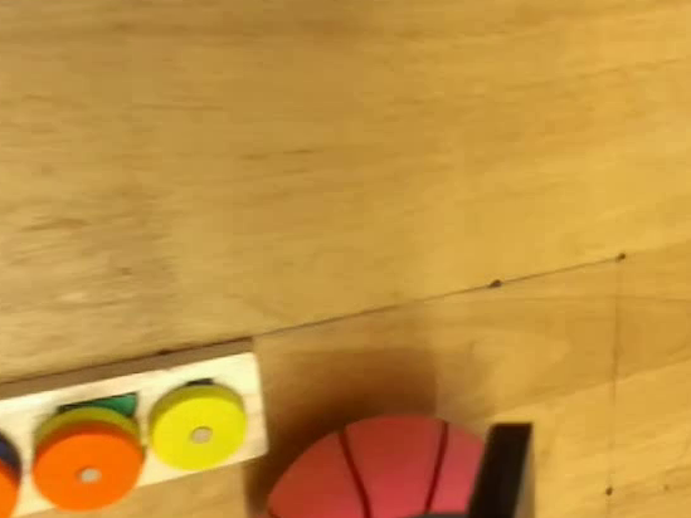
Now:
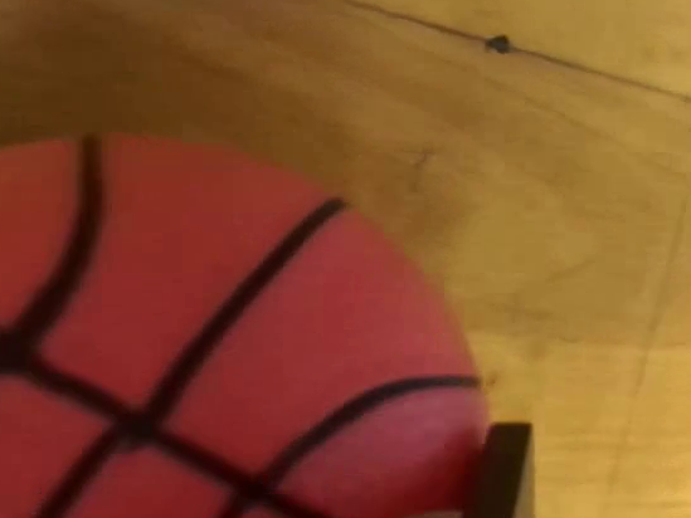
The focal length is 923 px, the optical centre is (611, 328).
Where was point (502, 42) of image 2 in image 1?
[497, 282]
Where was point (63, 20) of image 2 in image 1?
[302, 361]
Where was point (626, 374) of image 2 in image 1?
[607, 395]
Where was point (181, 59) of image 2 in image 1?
[352, 354]
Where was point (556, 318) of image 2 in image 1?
[560, 385]
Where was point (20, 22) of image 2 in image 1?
[286, 369]
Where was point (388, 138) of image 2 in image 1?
[452, 345]
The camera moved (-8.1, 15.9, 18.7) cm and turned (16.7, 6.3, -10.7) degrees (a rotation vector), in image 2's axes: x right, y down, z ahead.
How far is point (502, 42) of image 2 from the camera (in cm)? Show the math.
In image 1: (497, 282)
Lens distortion: small
Without the rotation = (497, 282) rotated by (-16.7, -6.3, 10.7) degrees = (373, 524)
Disparity in y = 524 - 42 = 482 px
Pixels from centre = 524 - 328 = 196 px
Depth = (focal length × move down - pixels from centre × move ahead) / disparity = (923 × 15.9 - 196 × 18.7) / 482 = (14675.7 - 3665.2) / 482 = 11010.5 / 482 = 22.8 cm
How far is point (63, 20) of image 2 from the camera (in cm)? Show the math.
In image 1: (302, 361)
Lens distortion: small
Without the rotation = (302, 361) rotated by (-16.7, -6.3, 10.7) degrees = (139, 572)
Disparity in y = 572 - 20 = 552 px
Pixels from centre = 572 - 328 = 244 px
Depth = (focal length × move down - pixels from centre × move ahead) / disparity = (923 × 15.9 - 244 × 18.7) / 552 = (14675.7 - 4562.8) / 552 = 10112.9 / 552 = 18.3 cm
